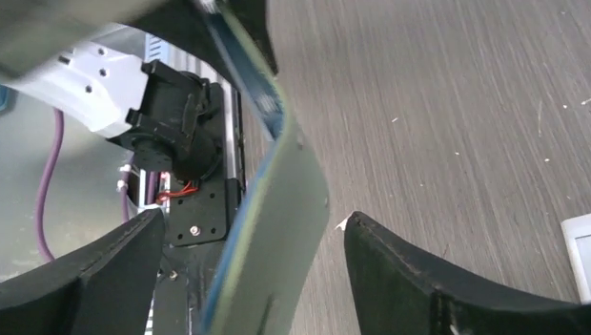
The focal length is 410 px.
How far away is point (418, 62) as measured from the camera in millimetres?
454

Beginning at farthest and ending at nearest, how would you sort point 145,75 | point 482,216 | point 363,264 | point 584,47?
1. point 584,47
2. point 482,216
3. point 145,75
4. point 363,264

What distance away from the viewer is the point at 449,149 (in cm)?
41.0

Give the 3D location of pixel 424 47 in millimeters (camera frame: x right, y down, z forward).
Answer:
(138, -130, 459)

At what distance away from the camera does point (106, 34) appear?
0.611 m

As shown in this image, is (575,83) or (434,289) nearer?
(434,289)

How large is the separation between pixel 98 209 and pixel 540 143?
19.00 inches

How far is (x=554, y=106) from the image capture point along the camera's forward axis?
1.312 ft

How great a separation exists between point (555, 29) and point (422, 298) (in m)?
0.447

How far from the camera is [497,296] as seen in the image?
0.246 feet

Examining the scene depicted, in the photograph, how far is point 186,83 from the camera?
0.375 metres

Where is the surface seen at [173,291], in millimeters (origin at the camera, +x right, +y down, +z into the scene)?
(-131, 132, 427)

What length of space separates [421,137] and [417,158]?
0.075 ft

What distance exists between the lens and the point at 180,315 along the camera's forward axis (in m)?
0.416

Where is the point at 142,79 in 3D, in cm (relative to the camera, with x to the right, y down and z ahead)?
(-13.2, -7.6, 34.5)

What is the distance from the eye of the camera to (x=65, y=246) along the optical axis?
48.7cm

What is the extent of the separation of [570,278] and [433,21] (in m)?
0.285

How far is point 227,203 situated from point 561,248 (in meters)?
0.308

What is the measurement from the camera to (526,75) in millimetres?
417

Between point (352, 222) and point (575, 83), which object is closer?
point (352, 222)

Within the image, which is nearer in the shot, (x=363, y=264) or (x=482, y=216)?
(x=363, y=264)

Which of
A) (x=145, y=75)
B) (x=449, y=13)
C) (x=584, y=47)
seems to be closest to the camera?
(x=145, y=75)

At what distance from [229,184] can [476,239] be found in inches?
9.80
